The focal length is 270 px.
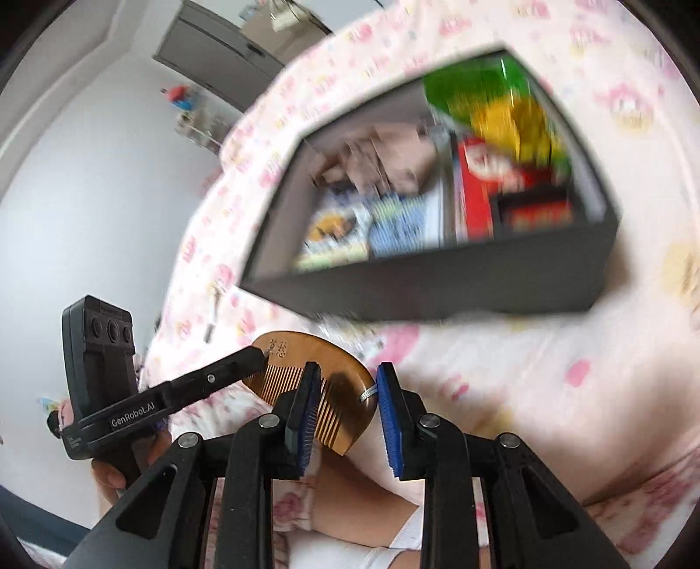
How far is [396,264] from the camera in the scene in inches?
5.37

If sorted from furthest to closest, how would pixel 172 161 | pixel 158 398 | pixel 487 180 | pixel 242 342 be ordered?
pixel 172 161 → pixel 242 342 → pixel 487 180 → pixel 158 398

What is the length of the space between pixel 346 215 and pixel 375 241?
0.202 feet

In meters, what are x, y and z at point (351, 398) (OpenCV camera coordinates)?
(0.002, 0.049, 0.126)

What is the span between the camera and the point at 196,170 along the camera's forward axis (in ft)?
6.34

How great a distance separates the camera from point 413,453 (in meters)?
0.07

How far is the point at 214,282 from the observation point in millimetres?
551

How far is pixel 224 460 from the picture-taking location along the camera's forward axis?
6.4cm

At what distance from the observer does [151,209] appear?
1.66 m

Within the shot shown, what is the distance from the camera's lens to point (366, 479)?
0.20 m

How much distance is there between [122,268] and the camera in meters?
1.49

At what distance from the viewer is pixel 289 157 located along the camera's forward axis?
0.30 metres

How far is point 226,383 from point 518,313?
198 mm

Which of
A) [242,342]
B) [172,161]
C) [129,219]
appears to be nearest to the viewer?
[242,342]

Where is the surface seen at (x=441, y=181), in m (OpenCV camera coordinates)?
(0.082, -0.101, 0.209)

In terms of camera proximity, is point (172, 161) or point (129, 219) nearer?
point (129, 219)

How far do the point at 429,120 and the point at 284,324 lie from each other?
29.9cm

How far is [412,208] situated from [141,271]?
213.6 centimetres

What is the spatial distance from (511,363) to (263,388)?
16.3cm

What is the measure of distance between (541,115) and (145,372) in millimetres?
1140

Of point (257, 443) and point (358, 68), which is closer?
point (257, 443)

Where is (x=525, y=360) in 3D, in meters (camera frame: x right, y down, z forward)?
(0.116, 0.040, 0.144)
